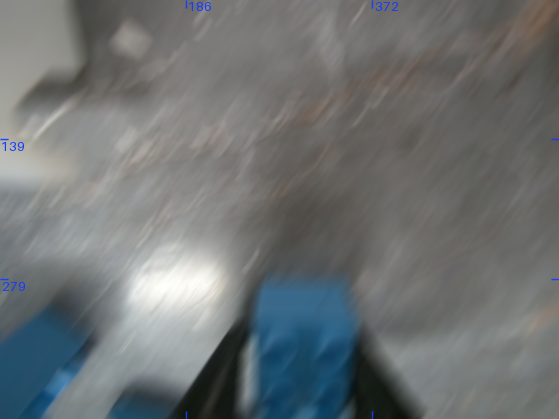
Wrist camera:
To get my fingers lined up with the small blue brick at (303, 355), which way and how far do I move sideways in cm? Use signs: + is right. 0.3
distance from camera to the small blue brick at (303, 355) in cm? 7.7
